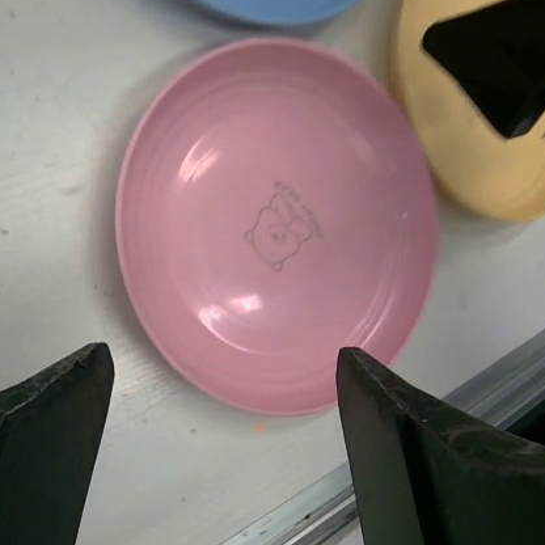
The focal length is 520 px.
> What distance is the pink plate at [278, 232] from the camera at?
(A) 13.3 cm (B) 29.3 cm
(B)
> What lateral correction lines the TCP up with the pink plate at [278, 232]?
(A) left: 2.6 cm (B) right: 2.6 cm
(B)
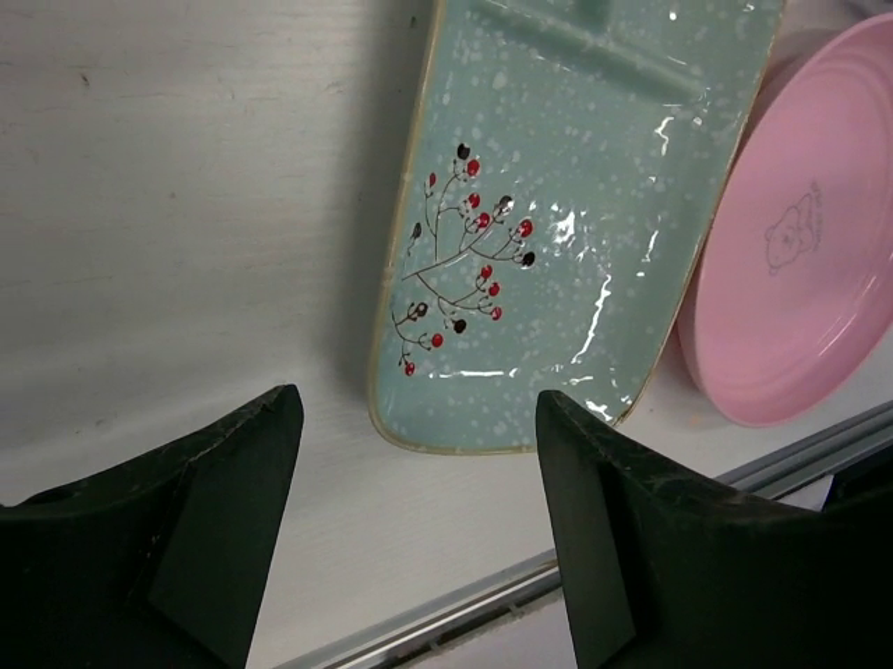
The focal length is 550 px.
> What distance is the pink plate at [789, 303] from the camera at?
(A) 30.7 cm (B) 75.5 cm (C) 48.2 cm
(A)
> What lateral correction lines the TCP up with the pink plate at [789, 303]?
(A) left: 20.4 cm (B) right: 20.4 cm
(B)
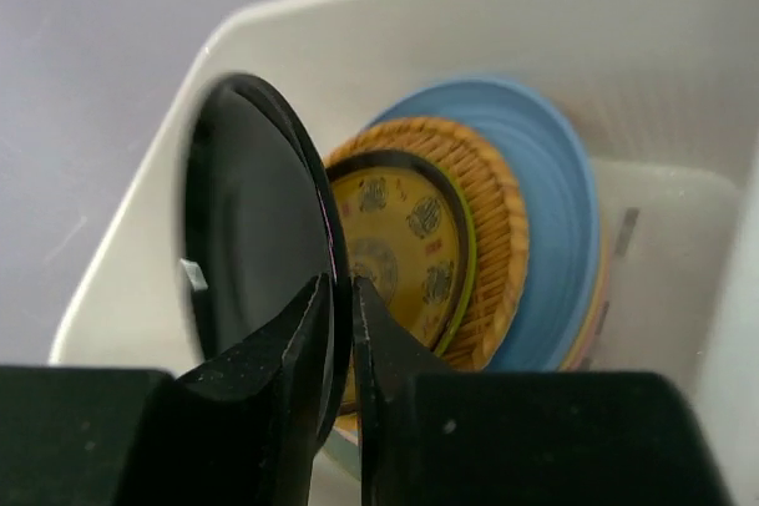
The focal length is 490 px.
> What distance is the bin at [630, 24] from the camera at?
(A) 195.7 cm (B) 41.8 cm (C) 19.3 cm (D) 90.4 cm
(C)
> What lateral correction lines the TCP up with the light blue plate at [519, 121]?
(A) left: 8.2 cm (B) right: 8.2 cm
(B)
